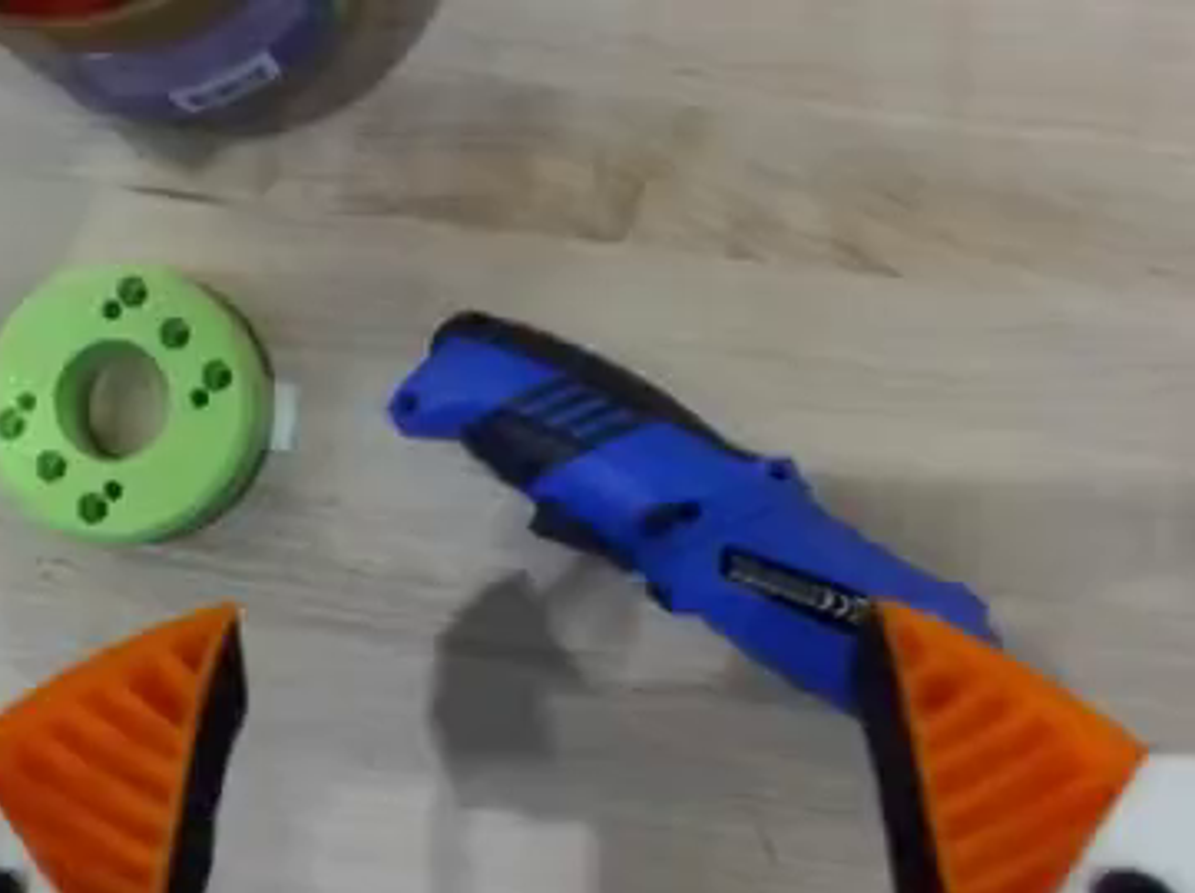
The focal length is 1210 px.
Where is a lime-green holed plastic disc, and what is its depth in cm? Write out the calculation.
Pixel: (140, 497)
Endpoints: (125, 269), (125, 540)
Span in pixels = 540 - 269 = 271 px
Real span: about 8.6 cm
Depth = focal length * real span / span in pixels = 1210 * 8.6 / 271 = 38.4 cm
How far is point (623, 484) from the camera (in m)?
0.323
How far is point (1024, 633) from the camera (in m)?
0.374
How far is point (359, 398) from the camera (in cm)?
39.4
